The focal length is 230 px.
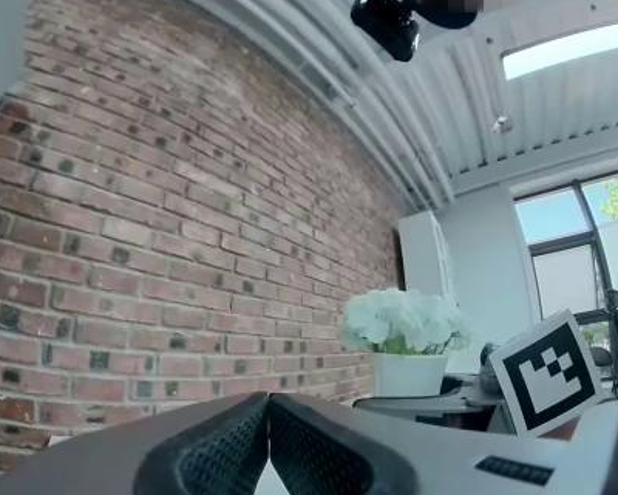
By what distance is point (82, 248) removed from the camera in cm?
34.9

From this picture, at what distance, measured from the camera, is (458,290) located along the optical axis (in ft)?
7.786

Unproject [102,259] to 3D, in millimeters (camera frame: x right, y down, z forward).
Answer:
(-433, 12, 378)

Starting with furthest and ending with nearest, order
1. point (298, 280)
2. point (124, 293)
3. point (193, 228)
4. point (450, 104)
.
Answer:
1. point (450, 104)
2. point (298, 280)
3. point (193, 228)
4. point (124, 293)

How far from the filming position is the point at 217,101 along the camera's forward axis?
2.502 feet

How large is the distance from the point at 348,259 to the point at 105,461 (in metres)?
1.182

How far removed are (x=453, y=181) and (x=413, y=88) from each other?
1417 millimetres

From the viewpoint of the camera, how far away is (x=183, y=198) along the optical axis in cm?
57.2

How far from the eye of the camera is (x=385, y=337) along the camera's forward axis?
0.180 m

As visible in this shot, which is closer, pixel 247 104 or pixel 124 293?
pixel 124 293

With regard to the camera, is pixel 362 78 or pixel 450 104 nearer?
pixel 362 78

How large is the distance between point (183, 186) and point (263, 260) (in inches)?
13.17

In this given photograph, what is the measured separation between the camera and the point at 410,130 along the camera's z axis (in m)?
2.051

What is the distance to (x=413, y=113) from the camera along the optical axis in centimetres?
160.3

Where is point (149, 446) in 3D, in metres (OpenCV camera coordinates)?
(-0.047, 0.060, 0.045)

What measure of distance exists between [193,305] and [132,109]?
23.02 inches

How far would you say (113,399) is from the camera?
310 millimetres

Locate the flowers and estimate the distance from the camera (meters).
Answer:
[404, 320], 0.174 meters
